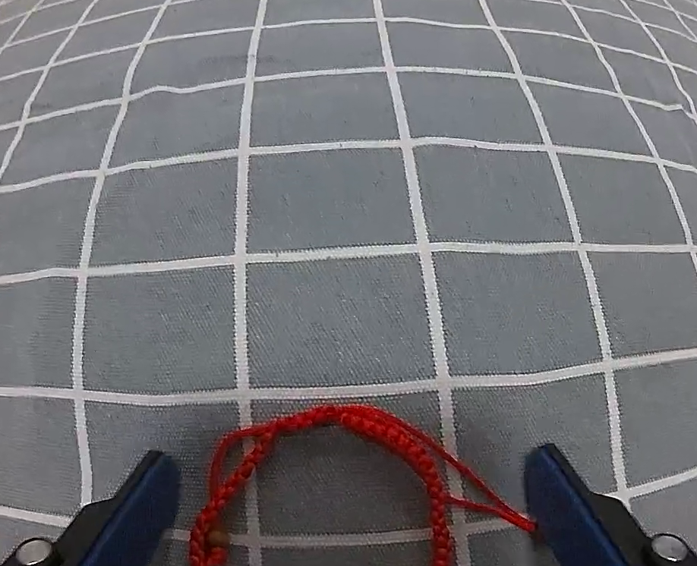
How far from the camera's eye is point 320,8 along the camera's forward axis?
0.583ft

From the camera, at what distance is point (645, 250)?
130 millimetres

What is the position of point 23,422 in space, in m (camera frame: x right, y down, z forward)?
(-0.094, 0.037, 0.106)

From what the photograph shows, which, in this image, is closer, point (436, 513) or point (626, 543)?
point (626, 543)

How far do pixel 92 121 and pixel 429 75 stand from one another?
0.410ft

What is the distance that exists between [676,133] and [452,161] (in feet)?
0.366

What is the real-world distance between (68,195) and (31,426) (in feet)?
0.249

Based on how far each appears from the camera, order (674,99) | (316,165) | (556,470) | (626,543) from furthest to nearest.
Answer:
(674,99)
(316,165)
(556,470)
(626,543)

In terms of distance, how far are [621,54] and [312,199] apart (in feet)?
0.564

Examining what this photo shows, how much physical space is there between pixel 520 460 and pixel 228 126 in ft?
0.435

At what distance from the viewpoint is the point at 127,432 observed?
0.106 meters

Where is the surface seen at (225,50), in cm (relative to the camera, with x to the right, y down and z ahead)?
(-4.8, -9.3, 16.4)

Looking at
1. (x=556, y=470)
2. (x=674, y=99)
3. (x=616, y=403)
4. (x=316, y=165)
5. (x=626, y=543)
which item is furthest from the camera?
(x=674, y=99)

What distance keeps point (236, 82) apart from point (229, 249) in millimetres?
70

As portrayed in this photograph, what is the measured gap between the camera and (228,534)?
96mm

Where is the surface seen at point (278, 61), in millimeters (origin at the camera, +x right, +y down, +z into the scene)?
(-26, -83, 159)

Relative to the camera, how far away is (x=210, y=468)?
0.102 m

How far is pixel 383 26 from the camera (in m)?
0.171

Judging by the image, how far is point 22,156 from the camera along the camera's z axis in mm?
144

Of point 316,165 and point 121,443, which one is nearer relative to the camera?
point 121,443

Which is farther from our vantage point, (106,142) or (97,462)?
(106,142)

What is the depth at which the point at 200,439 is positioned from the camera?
106mm

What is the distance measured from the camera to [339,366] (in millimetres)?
113
